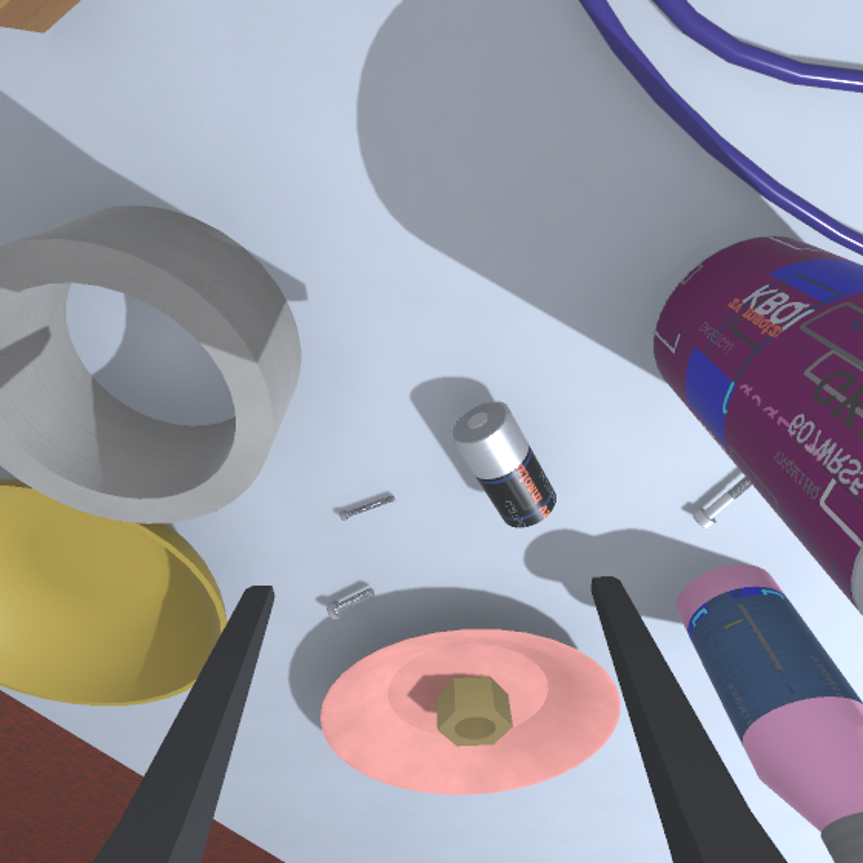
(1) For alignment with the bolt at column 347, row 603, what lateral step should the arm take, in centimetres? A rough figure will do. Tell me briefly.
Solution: 4 centimetres to the left.
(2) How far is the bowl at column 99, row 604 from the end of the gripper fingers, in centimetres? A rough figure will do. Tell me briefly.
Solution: 23 centimetres.
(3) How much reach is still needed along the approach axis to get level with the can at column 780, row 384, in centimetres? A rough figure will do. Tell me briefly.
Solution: That'd be 2 centimetres.
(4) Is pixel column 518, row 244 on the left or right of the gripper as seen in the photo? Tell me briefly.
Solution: That's right.
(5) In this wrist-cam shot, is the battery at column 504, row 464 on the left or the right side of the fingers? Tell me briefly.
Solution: Right!
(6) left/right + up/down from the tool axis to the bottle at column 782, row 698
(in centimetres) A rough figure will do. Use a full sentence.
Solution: The move is 15 centimetres to the right and 10 centimetres down.
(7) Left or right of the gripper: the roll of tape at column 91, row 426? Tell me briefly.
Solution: Looks like left.
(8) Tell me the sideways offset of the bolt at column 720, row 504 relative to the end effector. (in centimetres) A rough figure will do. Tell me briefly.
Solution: Looks like 13 centimetres to the right.
